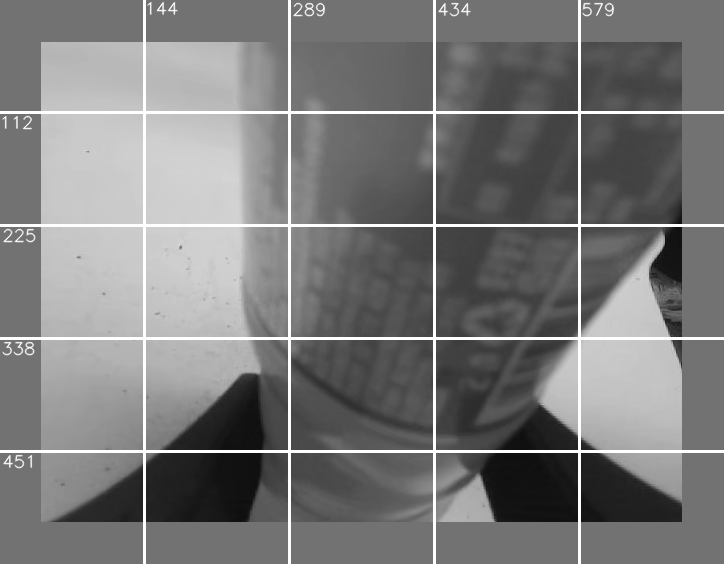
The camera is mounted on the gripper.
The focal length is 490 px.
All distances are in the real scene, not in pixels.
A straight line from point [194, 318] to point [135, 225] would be 6 cm long.
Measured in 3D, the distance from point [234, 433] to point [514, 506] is 6 cm.
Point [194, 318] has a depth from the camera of 18 cm.
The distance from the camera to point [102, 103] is 27 cm.
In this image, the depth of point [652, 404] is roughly 19 cm.
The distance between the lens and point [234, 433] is 9 cm.
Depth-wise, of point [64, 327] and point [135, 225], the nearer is point [64, 327].
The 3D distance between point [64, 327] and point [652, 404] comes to 22 cm.
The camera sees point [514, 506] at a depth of 10 cm.
